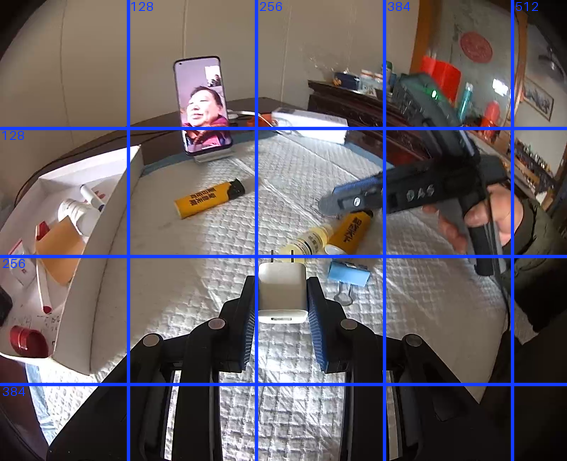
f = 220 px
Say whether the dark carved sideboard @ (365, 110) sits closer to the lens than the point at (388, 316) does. no
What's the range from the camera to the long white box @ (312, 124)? roughly 37.0 cm
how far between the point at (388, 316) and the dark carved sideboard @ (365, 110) roughly 74.5 cm
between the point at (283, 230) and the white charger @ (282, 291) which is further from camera the point at (283, 230)
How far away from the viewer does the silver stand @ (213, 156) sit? roughly 29.2 cm
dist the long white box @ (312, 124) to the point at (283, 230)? roughly 26.4 cm
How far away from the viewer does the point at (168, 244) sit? roughly 18.2 cm
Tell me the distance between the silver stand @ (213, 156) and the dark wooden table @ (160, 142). roughly 16.5 cm
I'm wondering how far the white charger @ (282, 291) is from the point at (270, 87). roughly 83.0 cm
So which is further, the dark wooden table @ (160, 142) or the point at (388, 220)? the dark wooden table @ (160, 142)
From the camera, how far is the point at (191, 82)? roughly 24.5 cm
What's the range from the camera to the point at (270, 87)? roughly 70.0 cm
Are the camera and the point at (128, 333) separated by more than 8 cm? yes
